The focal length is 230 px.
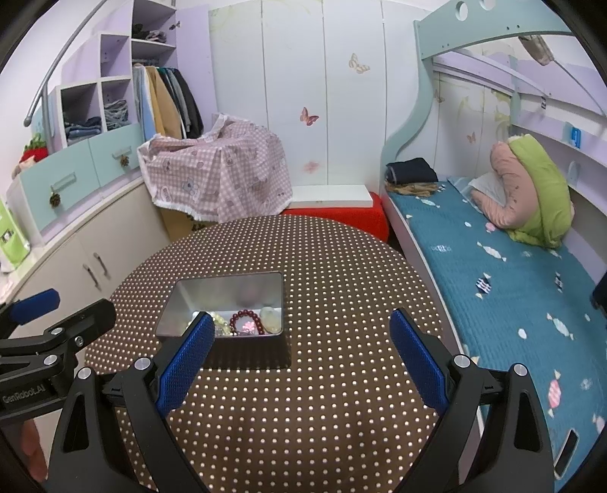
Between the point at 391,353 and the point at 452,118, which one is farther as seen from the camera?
the point at 452,118

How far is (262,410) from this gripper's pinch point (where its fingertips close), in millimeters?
152

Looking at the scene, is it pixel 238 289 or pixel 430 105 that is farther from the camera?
pixel 430 105

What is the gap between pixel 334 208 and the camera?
55.95 inches

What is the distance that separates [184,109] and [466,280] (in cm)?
172.2

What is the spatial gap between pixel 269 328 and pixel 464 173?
186.6 centimetres

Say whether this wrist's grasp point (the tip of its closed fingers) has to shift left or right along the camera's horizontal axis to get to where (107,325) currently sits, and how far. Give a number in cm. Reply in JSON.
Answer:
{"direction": "left", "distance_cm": 11.6}

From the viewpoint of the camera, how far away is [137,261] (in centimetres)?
90.9

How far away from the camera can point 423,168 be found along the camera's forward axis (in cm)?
127.2

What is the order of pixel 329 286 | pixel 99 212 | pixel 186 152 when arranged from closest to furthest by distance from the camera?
pixel 329 286 < pixel 99 212 < pixel 186 152

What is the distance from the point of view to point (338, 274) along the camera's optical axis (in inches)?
14.60

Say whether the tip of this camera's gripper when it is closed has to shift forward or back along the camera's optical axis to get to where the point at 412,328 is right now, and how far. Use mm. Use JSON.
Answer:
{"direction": "back", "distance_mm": 44}

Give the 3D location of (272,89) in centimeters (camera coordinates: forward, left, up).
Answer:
(128.0, 17.7, 107.9)

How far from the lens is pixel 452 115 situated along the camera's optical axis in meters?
1.19

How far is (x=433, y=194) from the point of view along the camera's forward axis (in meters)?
1.32

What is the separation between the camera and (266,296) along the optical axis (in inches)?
11.91

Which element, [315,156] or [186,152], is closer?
[186,152]

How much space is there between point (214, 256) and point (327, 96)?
4.535 ft

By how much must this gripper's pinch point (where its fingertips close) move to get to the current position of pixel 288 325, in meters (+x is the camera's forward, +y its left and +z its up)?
(0.167, 0.016, -0.059)

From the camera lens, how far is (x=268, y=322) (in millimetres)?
291

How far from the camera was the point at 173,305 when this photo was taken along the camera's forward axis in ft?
0.84

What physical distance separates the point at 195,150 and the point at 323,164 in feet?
3.15

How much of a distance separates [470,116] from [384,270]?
5.606 ft

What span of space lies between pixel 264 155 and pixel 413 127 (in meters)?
1.03

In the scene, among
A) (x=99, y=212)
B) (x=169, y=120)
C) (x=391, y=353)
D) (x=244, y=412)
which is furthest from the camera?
(x=169, y=120)

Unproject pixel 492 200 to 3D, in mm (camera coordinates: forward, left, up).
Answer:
(1013, -1142, 309)

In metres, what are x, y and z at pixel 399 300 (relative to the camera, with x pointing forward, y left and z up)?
(0.312, -0.144, -0.069)
